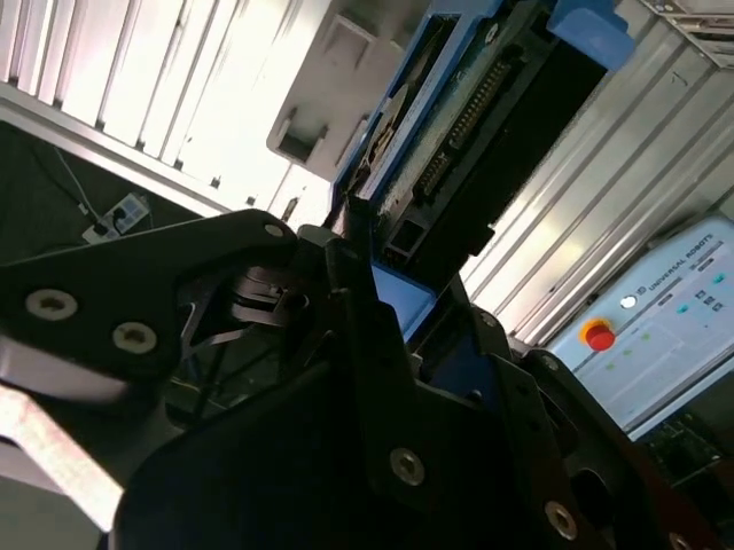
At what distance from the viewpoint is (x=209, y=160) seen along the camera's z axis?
46.2cm

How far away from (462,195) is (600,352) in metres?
0.518

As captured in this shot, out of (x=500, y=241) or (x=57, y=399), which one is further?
(x=500, y=241)

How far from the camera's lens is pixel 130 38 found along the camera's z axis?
15.89 inches

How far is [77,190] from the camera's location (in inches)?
52.54

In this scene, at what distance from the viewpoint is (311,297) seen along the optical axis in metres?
0.111

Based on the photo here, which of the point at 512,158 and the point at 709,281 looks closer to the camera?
the point at 512,158

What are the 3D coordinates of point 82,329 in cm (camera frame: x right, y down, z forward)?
(-4.0, 0.8, 6.4)

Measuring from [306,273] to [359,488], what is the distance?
0.060 meters

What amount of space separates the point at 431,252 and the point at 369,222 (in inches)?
0.88

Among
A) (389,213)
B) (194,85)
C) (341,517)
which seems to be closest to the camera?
(341,517)

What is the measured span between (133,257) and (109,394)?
2.8cm

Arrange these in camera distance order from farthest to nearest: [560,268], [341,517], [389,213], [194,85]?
[560,268]
[194,85]
[389,213]
[341,517]

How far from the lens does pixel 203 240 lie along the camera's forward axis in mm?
94

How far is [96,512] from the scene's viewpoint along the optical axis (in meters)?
0.061

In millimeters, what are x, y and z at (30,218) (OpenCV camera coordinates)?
(-1023, -167, 1376)

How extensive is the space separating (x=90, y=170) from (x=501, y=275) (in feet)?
4.152

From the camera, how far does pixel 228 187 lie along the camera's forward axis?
47.6 cm

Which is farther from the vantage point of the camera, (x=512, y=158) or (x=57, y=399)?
(x=512, y=158)

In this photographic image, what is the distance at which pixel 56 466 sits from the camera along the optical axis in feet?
0.206

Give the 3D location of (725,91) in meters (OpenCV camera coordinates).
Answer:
(0.347, -0.175, 0.433)

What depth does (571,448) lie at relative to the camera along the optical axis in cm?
10.2
